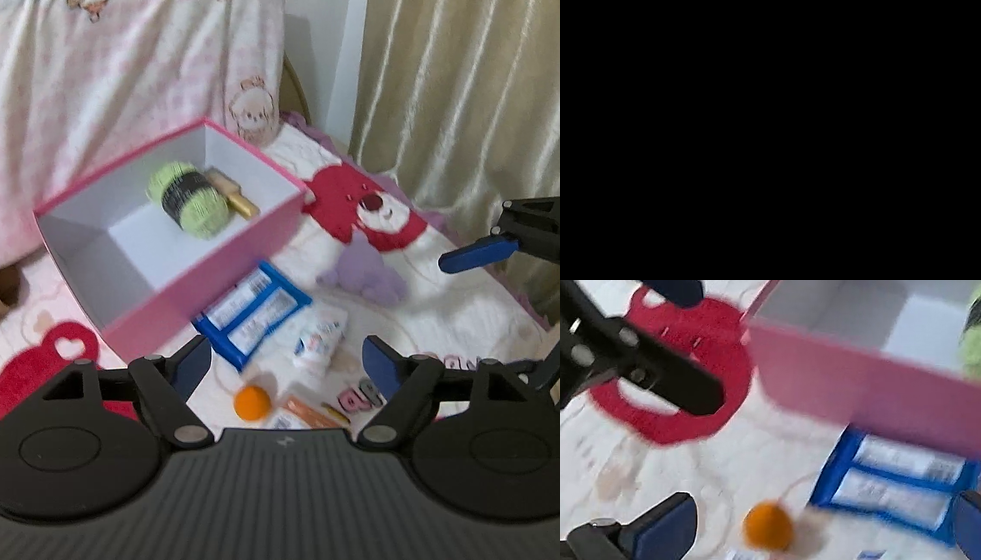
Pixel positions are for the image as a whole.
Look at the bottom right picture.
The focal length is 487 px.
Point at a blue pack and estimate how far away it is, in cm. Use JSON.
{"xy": [899, 483], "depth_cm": 38.7}
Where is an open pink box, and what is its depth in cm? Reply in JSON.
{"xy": [895, 389], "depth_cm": 36.8}
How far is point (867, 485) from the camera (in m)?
0.390
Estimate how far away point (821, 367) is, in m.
0.389
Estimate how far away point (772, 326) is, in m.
0.378
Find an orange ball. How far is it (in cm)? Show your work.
Pixel: (768, 525)
Edges: (742, 526), (794, 526)
Span in the image = 794 - 742 = 52 px
Physical span ~ 3.9 cm
Distance from the camera = focal length * physical span / span in the image = 487 * 3.9 / 52 = 36.5 cm
